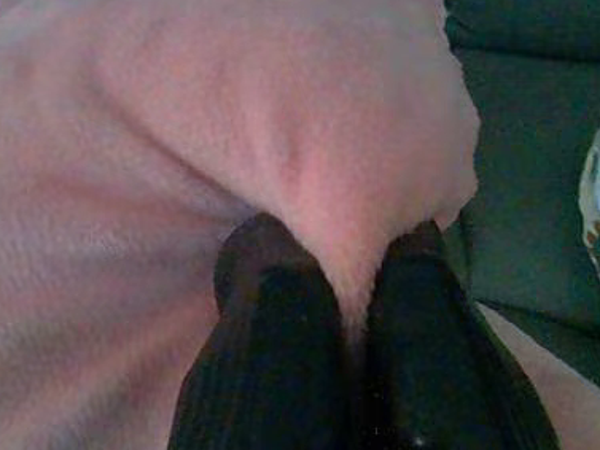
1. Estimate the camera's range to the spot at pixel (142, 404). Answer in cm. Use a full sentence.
The depth of the spot at pixel (142, 404) is 8.6 cm.
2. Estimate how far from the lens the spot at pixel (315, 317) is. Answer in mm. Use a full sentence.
Seen from the camera, the spot at pixel (315, 317) lies at a depth of 68 mm.
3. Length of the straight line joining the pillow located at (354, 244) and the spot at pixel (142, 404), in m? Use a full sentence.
As the crow flies, the pillow located at (354, 244) to the spot at pixel (142, 404) is 0.037 m.
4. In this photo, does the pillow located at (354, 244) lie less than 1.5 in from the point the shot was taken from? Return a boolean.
false
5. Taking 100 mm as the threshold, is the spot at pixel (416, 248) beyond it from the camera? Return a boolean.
false
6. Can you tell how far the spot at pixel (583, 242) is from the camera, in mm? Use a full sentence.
From the lens, the spot at pixel (583, 242) is about 428 mm away.
